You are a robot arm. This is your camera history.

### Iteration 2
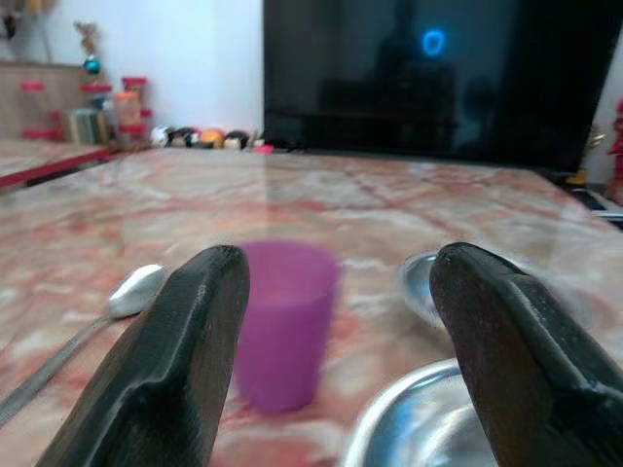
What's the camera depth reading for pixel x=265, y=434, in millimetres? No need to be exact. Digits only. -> 207

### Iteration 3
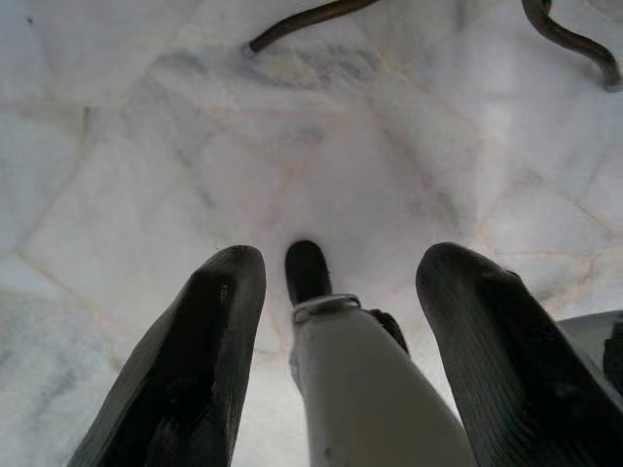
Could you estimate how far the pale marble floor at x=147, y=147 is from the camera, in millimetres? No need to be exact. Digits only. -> 688
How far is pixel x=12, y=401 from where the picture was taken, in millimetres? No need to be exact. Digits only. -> 674
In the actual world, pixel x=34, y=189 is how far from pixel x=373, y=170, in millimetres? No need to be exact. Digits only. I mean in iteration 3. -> 596
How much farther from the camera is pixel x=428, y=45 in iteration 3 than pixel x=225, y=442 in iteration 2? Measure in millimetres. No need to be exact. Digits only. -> 488
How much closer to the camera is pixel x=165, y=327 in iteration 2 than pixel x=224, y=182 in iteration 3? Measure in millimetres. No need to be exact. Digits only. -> 619
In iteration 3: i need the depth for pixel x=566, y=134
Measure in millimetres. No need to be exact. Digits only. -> 688
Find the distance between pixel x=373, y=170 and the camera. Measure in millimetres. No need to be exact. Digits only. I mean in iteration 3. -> 682
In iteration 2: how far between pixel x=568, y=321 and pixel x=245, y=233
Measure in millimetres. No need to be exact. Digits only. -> 413
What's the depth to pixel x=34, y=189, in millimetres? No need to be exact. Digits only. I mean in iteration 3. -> 690
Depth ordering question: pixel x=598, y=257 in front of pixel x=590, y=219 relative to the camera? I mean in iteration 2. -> Yes.
